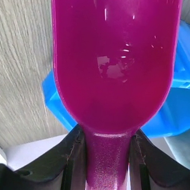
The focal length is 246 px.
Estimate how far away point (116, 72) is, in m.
0.119
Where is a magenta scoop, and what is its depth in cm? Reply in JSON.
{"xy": [119, 39], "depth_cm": 11.6}
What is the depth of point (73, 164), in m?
0.080
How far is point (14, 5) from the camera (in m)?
0.227
